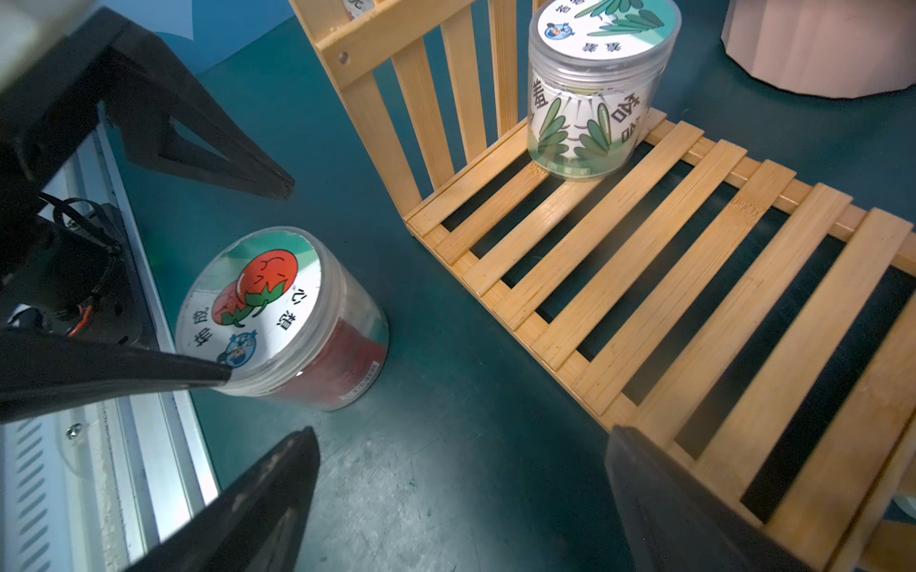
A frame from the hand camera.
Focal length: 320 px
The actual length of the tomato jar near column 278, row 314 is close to 10.8 cm.
